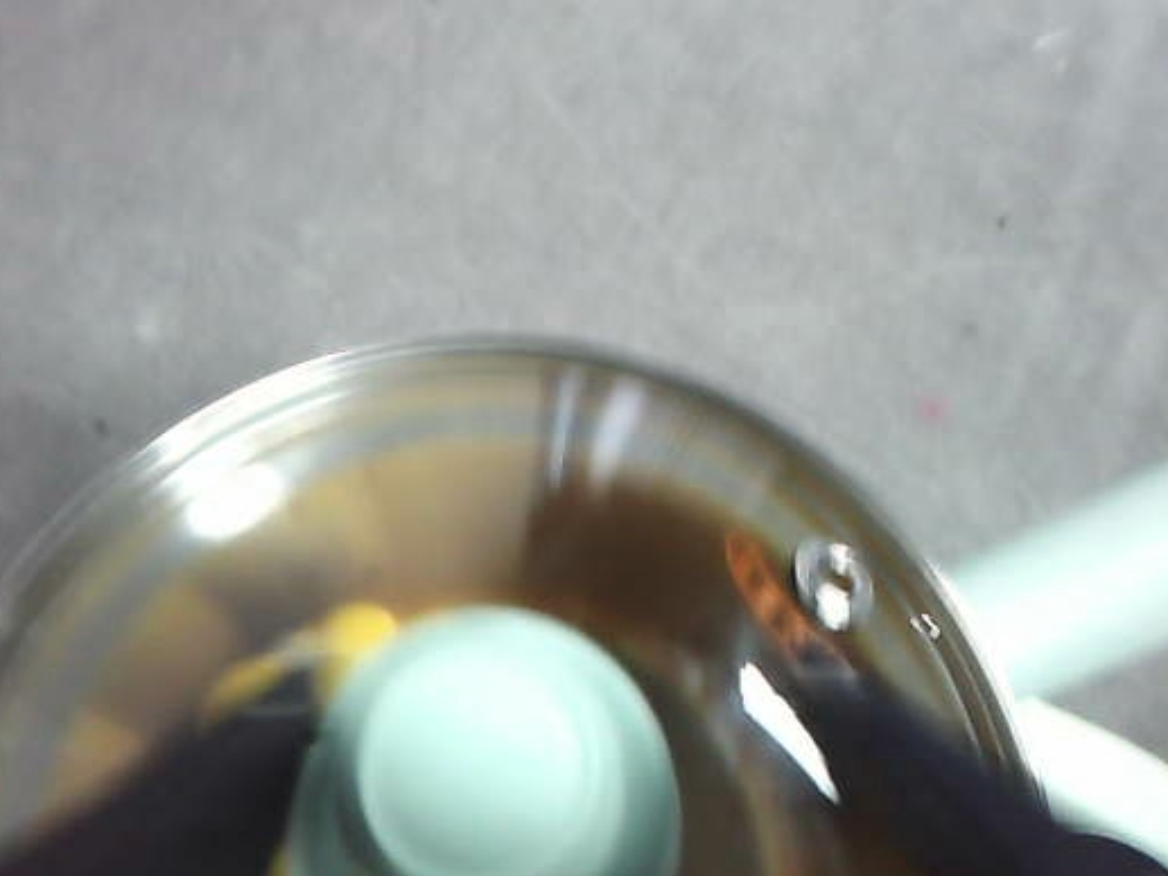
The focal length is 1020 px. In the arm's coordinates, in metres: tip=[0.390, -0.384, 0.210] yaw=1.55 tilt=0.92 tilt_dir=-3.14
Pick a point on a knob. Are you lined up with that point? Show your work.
Knob: pixel (489, 784)
Where the gripper would land, going straight down: (569, 681)
Gap right in the picture ≈ -0.009 m
Gap up in the picture ≈ -0.014 m
Picture right, in the arm's axes = (cos(yaw), sin(yaw)) = (cos(1.55), sin(1.55)) = (0.021, 1.000)
Picture up, in the arm's axes = (-sin(yaw), cos(yaw)) = (-1.000, 0.021)
Move = gap right × picture right + gap up × picture up = -0.009 × (0.021, 1.000) + (-0.014) × (-1.000, 0.021) = (0.014, -0.009) m
Target = tip + move = (0.390, -0.384) + (0.014, -0.009) = (0.404, -0.393) m
Length of the move = √(0.014² + (-0.009)²) = 0.017 m
Lined up (within 0.02 m)? 0.017 < 0.02, so yes
